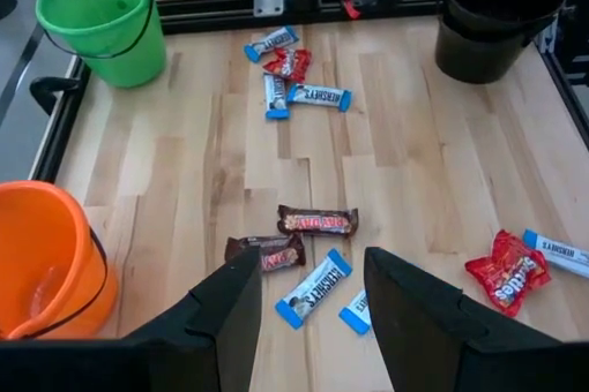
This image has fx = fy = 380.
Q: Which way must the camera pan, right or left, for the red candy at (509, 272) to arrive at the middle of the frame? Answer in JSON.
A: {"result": "right"}
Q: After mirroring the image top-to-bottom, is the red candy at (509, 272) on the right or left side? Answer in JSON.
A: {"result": "right"}
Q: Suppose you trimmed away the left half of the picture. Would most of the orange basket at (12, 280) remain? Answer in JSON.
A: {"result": "no"}
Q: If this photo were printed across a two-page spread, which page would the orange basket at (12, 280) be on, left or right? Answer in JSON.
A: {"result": "left"}
